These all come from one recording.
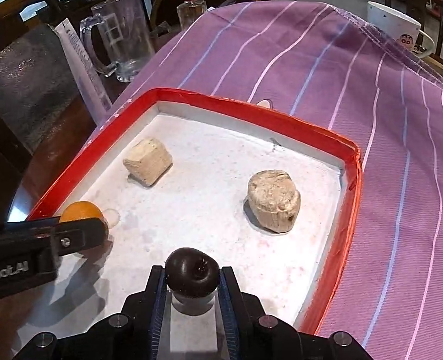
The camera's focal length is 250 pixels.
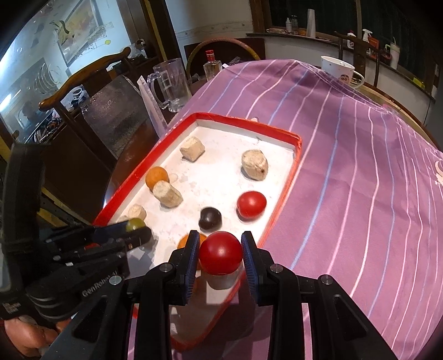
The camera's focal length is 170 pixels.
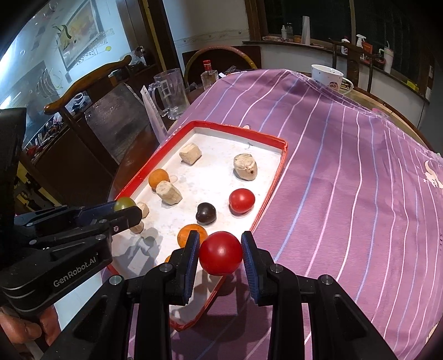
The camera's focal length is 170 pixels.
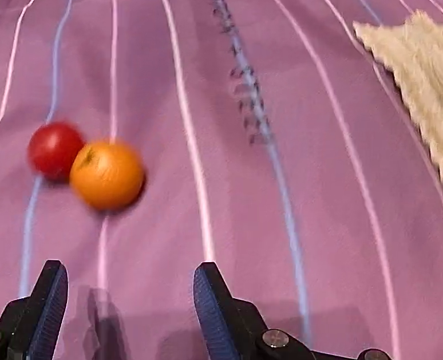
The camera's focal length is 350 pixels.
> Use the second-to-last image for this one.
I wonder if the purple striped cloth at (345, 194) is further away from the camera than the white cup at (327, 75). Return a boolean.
False
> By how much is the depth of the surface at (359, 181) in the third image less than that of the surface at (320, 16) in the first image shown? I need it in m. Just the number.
0.088
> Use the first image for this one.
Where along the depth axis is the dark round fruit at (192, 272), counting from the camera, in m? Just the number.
0.106
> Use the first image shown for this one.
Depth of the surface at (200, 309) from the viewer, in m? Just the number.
0.132
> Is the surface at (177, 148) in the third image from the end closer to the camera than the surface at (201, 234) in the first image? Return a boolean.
False
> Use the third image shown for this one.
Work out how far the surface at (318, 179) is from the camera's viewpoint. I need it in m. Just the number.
0.232
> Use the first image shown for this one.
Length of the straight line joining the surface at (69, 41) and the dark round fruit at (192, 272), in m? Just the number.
0.252
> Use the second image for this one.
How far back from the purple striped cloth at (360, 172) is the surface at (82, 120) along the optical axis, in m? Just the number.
0.182
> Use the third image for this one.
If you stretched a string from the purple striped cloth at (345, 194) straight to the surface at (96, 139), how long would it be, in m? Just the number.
0.694
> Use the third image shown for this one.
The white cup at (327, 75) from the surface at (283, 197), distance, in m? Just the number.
0.387
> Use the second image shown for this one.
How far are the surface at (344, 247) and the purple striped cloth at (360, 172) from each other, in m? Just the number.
0.129
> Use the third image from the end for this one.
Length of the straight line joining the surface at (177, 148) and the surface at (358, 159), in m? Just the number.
0.314
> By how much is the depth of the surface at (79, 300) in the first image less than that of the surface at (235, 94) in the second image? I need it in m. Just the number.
0.181
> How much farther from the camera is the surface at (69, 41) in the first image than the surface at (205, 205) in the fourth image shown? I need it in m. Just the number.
0.032
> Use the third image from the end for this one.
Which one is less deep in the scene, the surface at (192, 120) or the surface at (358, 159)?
surface at (358, 159)
